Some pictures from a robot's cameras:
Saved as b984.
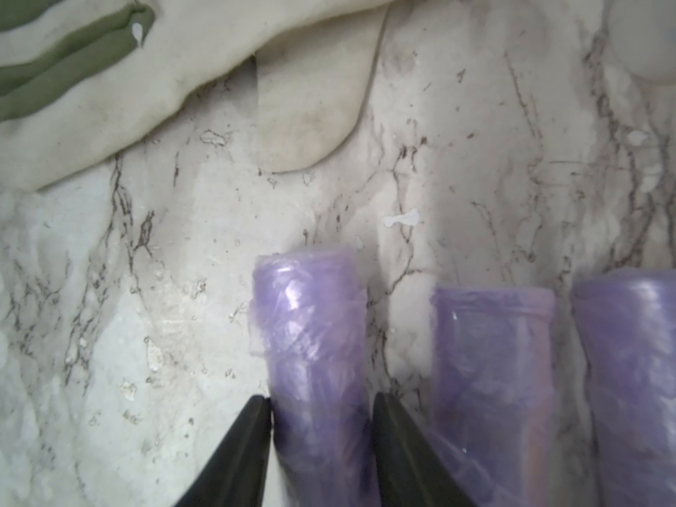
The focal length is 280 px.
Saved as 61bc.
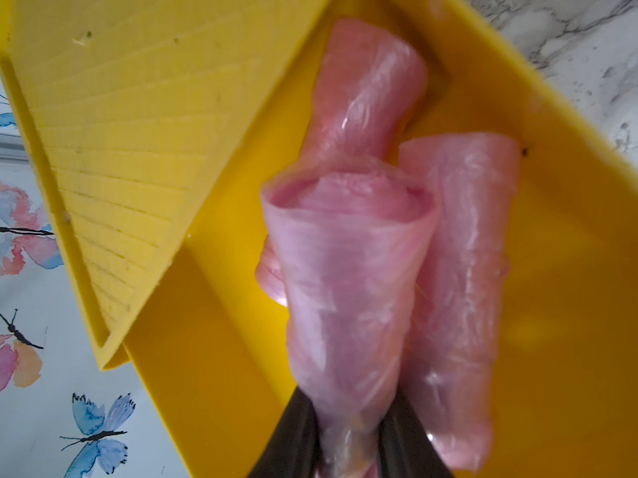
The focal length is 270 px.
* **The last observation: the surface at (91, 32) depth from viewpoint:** 0.111 m
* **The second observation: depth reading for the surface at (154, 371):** 0.146 m
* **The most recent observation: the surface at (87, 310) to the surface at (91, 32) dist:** 0.113 m
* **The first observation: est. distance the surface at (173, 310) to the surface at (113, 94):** 0.084 m
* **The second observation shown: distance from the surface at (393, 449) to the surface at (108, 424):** 0.636 m
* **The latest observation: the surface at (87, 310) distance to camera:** 0.140 m
